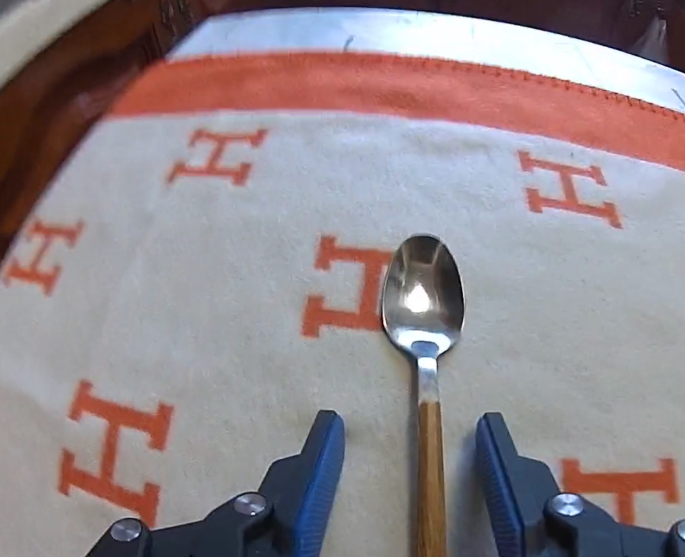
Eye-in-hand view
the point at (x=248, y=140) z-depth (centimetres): 21.0
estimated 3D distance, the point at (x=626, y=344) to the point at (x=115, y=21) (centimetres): 46.4
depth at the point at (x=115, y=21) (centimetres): 31.5
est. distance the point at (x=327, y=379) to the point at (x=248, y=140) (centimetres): 13.5
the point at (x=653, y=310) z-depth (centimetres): 13.6
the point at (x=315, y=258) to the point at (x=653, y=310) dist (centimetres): 13.6
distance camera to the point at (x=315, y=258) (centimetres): 16.2
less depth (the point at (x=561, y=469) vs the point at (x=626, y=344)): point at (x=561, y=469)
